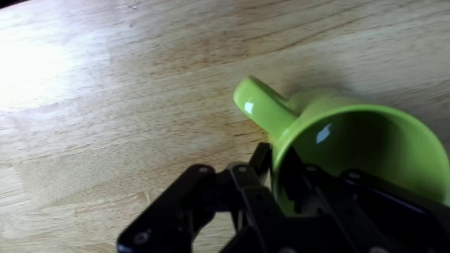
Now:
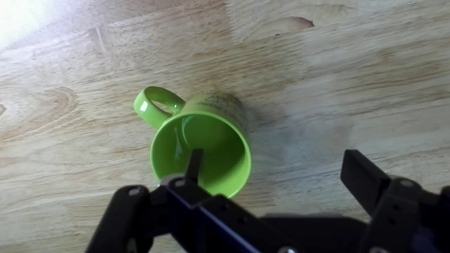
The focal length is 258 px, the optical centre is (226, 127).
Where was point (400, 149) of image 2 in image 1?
out of view
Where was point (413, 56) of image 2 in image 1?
out of view
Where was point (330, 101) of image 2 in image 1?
out of view
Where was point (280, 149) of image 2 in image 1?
out of view
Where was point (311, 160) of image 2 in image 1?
out of view
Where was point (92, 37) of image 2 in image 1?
[140, 199]
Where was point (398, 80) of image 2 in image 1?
out of view
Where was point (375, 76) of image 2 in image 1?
out of view
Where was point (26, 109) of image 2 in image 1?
out of view
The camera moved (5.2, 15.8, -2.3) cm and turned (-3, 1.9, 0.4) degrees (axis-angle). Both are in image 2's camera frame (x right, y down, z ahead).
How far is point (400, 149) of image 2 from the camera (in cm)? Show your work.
Same point in image 1: out of view, so can't triangulate
Depth by eye: about 29.8 cm
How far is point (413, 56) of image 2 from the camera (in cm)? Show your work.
Same point in image 1: out of view, so can't triangulate
Depth by eye: about 26.5 cm
